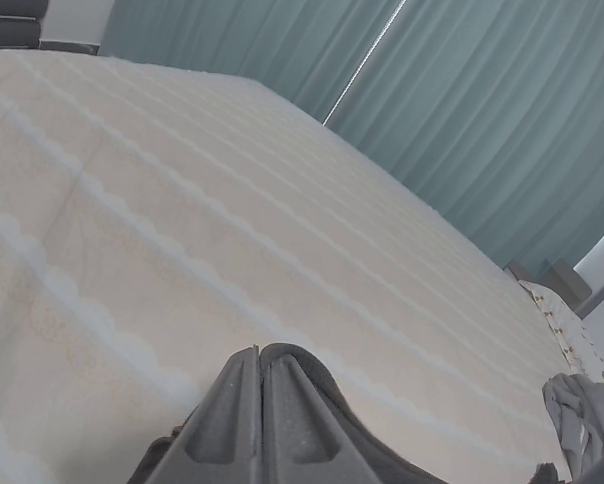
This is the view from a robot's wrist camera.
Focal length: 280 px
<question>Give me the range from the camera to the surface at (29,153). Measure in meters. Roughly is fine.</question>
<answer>0.15 m</answer>
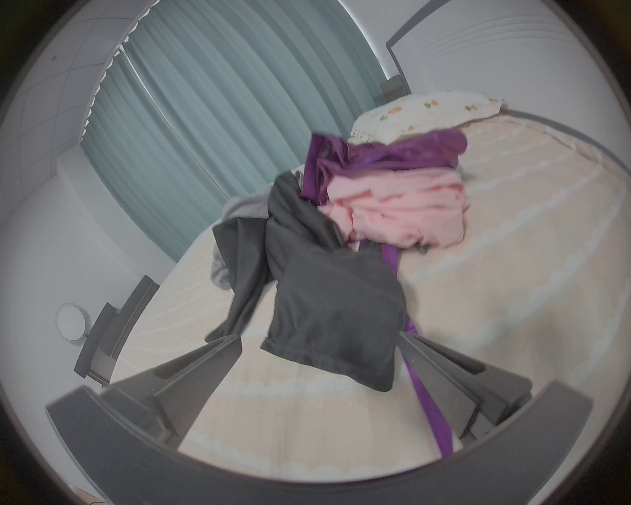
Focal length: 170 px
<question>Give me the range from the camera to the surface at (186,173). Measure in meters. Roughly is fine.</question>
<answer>1.34 m</answer>
